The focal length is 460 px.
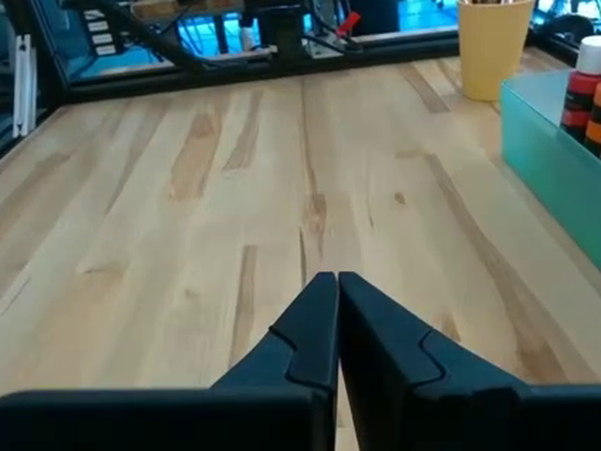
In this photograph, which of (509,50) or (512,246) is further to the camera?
(509,50)

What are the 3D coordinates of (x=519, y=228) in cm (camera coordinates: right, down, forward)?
(15.8, 0.2, 33.0)

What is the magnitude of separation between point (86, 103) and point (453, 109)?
1.755 feet

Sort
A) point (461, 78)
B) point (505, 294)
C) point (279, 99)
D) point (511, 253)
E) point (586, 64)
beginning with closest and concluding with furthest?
point (505, 294) → point (511, 253) → point (586, 64) → point (461, 78) → point (279, 99)

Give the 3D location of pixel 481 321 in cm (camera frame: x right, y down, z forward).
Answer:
(10.4, 5.5, 26.5)

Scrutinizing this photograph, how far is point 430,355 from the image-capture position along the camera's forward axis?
6.7cm

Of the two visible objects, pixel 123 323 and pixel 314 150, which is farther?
pixel 314 150

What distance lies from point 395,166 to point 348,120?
0.404ft

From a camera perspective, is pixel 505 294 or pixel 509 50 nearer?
pixel 505 294

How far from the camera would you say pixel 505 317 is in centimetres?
26.5

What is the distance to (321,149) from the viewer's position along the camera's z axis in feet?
1.547

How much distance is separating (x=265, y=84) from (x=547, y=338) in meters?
0.534

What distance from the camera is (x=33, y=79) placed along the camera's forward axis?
645mm

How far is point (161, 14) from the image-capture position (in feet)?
2.108

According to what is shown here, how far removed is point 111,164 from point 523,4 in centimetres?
46.5

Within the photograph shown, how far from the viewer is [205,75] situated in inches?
27.14

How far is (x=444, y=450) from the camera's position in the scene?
0.171 feet

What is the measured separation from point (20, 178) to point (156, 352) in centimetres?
33.9

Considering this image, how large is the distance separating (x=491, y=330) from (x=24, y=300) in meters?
0.313

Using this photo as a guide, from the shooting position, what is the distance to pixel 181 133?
0.552 meters

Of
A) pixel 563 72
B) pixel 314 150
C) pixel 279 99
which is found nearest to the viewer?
pixel 563 72

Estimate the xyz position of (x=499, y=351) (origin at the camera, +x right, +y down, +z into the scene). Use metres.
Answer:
(0.107, 0.067, 0.247)

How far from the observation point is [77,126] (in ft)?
2.023
